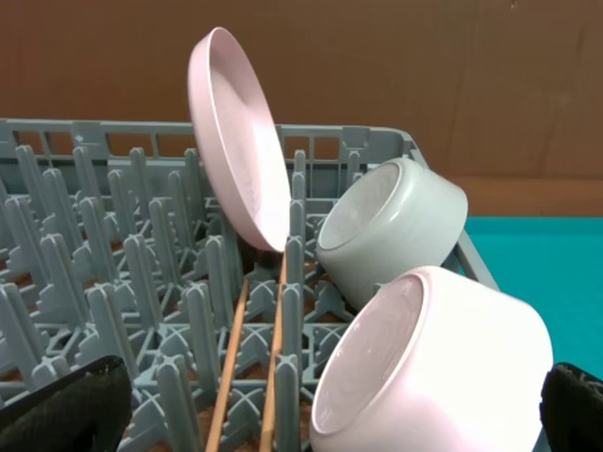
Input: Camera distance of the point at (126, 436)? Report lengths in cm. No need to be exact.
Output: 25
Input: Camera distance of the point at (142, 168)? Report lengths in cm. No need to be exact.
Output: 45
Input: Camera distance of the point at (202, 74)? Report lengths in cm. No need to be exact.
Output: 27
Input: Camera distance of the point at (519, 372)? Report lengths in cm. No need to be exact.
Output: 14
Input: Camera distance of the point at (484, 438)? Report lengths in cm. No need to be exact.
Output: 13
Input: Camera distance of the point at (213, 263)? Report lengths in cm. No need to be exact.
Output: 29
